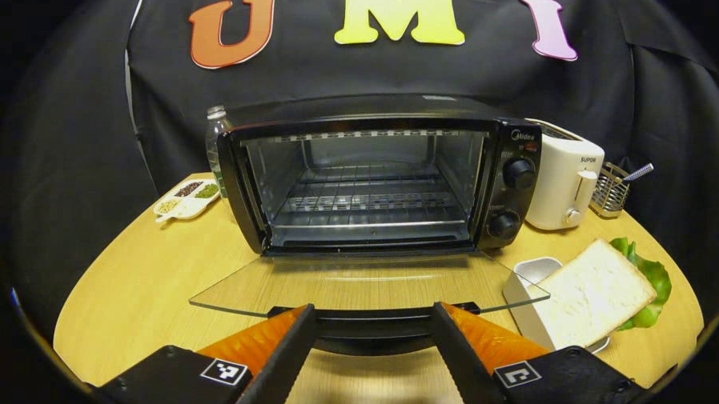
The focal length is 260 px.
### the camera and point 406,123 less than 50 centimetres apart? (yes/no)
yes

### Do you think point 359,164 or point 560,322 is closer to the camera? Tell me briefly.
Point 560,322.

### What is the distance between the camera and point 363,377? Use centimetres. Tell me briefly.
About 17.5 centimetres from the camera.

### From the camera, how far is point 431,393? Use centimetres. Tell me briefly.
Around 15.2 centimetres.

